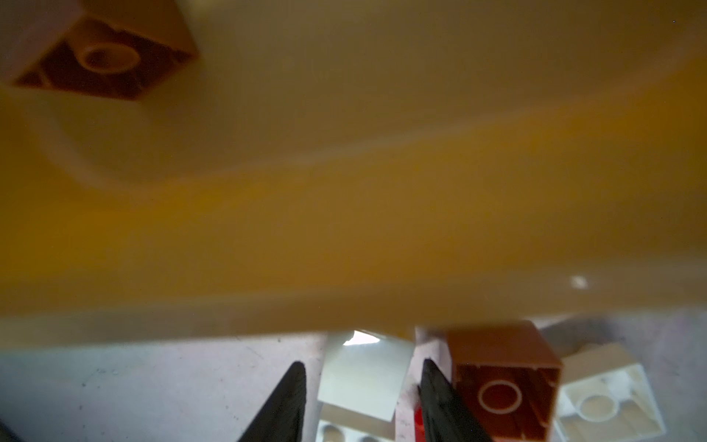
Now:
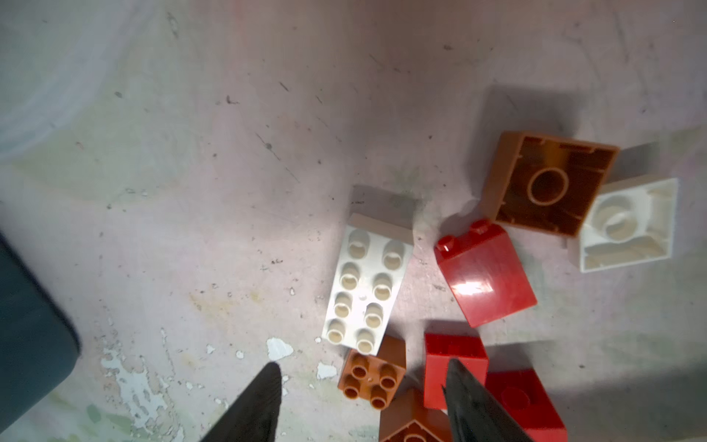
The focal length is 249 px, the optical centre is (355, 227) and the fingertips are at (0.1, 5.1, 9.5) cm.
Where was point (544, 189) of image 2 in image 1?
[497, 399]
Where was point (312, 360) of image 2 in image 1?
out of view
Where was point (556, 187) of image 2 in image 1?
[509, 398]
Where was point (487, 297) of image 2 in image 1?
out of view
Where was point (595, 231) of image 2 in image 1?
[570, 403]
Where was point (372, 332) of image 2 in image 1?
out of view
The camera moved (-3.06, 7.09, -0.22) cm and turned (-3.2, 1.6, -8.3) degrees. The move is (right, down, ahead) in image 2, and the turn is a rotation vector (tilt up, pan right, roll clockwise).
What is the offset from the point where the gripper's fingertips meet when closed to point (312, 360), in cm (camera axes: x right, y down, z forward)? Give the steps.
Match in image 1: out of view, so can't triangulate
Estimated depth ≈ 17.2 cm
Right of the camera ≈ -3.0 cm
Down from the camera ≈ 8.6 cm
Offset = (right, down, depth) - fingertips = (-3.0, 8.6, 17.2) - (0.1, 5.1, 9.5) = (-3.1, 3.5, 7.7) cm
Is that point where the fingertips would close? no
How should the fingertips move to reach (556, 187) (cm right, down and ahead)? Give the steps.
Match in image 1: (509, 398)
Lens distortion: small
With the camera's turn undone = (509, 398) rotated by (3.2, -1.6, 8.3) degrees = (470, 395)
Shift in y = 395 - 187 = 208 px
Pixels from centre = 395 - 227 = 168 px
Depth = (focal length × move down - pixels from centre × move ahead) / shift = (249 × 7.09 - 168 × (-0.22)) / 208 = (1765.41 - (-36.96)) / 208 = 1802.37 / 208 = 8.7 cm
Right of the camera = (x - centre x) × depth / focal length = (556 - 355) × 8.7 / 249 = 7.0 cm
Down from the camera = (y - centre y) × depth / focal length = (187 - 227) × 8.7 / 249 = -1.4 cm
Offset = (right, down, depth) - fingertips = (7.0, -1.4, 8.7) - (0.1, 5.1, 9.5) = (6.9, -6.5, -0.8) cm
Is that point where the fingertips would close? no
